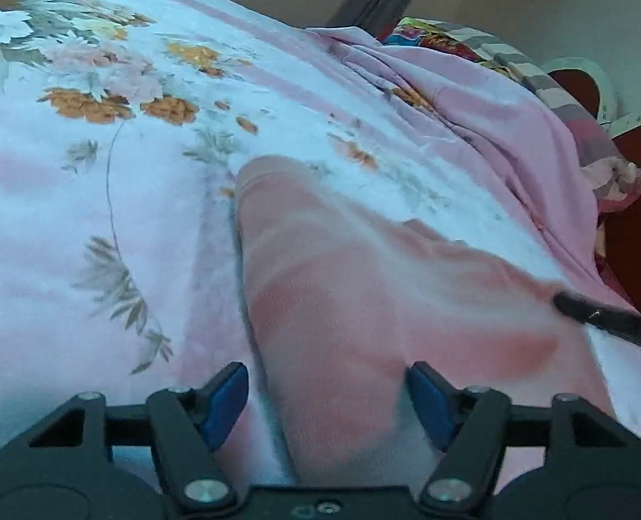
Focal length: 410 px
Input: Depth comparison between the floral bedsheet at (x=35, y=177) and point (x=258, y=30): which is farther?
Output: Point (x=258, y=30).
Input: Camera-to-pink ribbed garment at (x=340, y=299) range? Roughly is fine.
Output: 6 inches.
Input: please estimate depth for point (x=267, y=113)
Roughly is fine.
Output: 14 inches.
